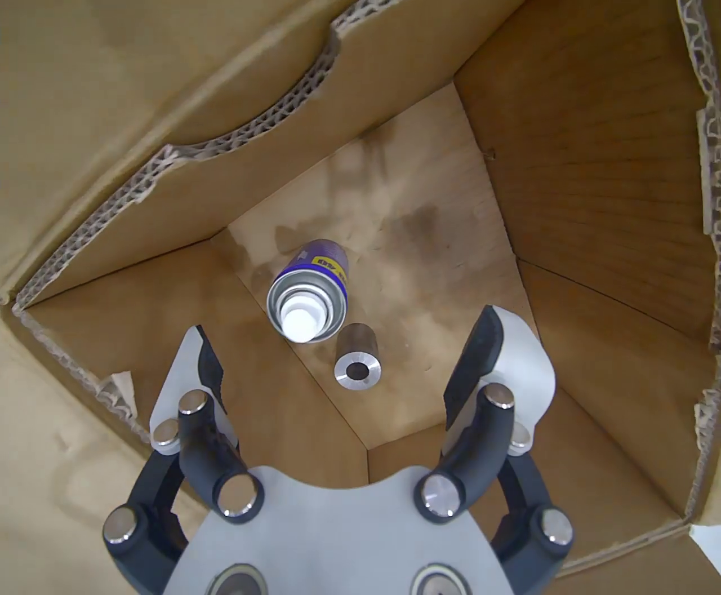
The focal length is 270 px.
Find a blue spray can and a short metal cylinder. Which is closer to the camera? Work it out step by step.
Blue spray can: pixel (307, 298), depth ≈ 13.6 cm
Short metal cylinder: pixel (355, 360), depth ≈ 21.6 cm
Comparison: 13.6 < 21.6
Closer: blue spray can
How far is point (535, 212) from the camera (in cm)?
16.5
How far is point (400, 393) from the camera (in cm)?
29.2
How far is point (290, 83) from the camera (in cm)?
7.9
